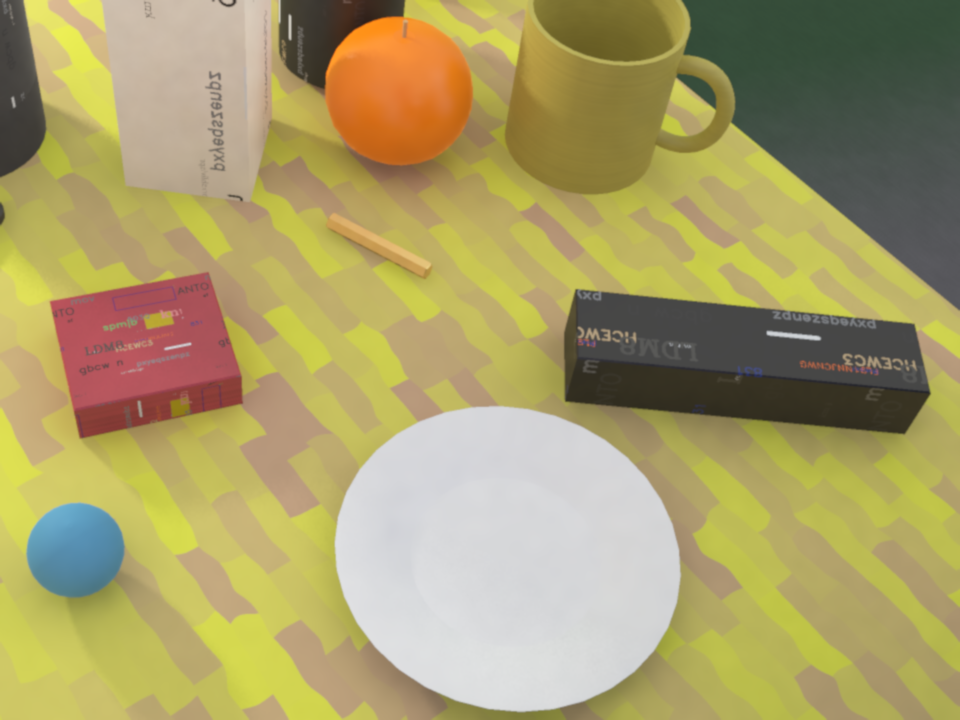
What's the distance from my viewpoint to the box at column 743, row 362? (in centimetres) 64.1 centimeters
What's the distance from my viewpoint to point column 94, row 640? (in centimetres) 55.1 centimeters
Let me check the distance from the box at column 743, row 362 to the plate at column 507, row 558. (in centimetres) 15.4 centimeters
Could you tell me how far apart point column 529, row 602 and the mug at column 600, row 102 really are? (in centimetres) 27.8 centimeters
How far does the camera sit from the plate at column 507, row 558? (in centimetres) 59.4 centimeters
Okay, how far behind point column 529, row 602 does point column 585, row 88 sit? (in centimetres) 11.5 centimeters
